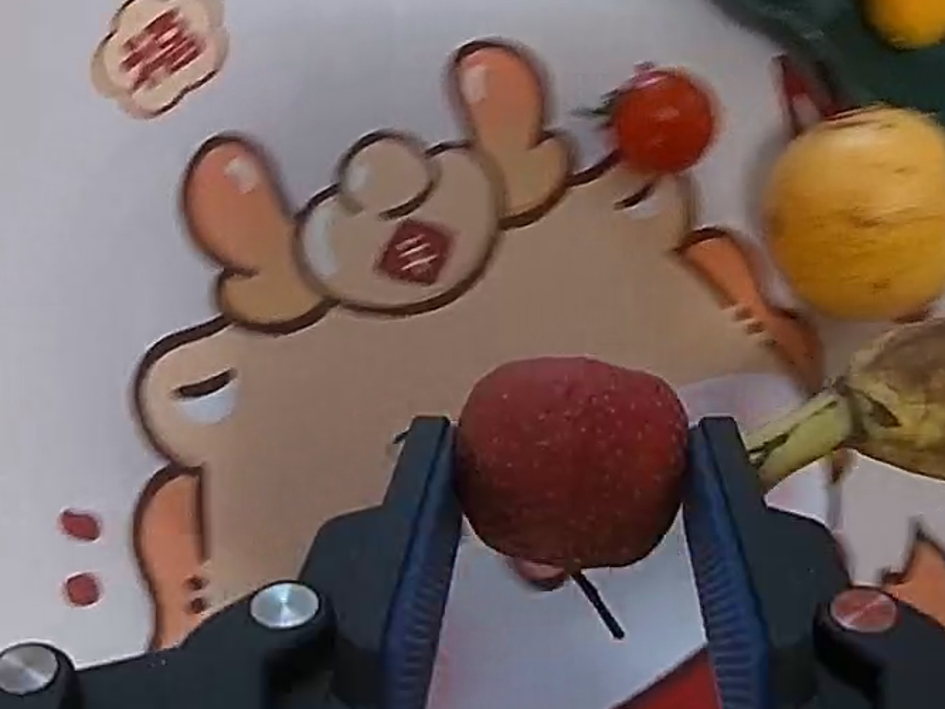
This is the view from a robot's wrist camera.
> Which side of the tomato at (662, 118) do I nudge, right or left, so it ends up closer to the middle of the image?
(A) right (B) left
(A) right
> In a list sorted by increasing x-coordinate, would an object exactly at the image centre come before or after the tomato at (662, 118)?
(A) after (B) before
(B) before
